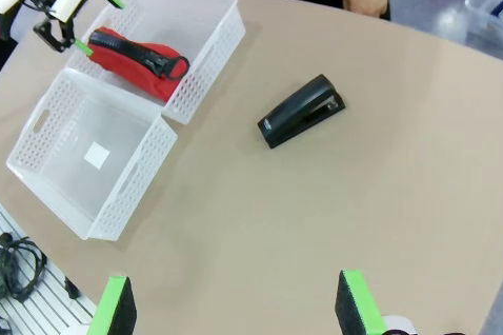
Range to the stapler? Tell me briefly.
18.9 inches.
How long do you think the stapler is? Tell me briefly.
I make the stapler about 4.4 inches.
